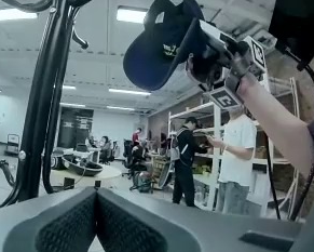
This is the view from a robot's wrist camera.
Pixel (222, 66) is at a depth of 0.3 meters.
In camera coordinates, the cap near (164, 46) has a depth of 0.3 meters.
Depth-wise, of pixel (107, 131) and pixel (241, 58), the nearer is pixel (241, 58).
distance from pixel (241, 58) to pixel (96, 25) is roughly 2.5 meters
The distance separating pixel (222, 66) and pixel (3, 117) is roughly 5.3 meters.
